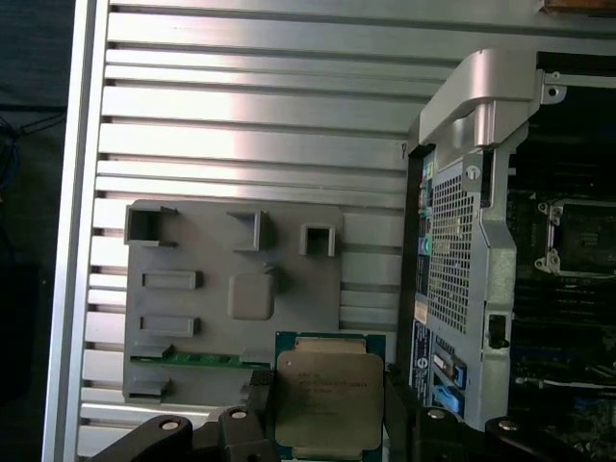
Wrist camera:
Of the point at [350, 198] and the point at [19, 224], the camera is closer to the point at [350, 198].
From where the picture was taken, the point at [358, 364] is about 15.1 centimeters away.
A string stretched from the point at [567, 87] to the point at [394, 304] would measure 24.1 centimeters.
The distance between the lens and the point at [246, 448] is 9.0 centimeters.
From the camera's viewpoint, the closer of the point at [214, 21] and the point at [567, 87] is the point at [567, 87].
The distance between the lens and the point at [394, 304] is 39.4 centimeters.
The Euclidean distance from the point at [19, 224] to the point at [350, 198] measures 133.3 centimeters.
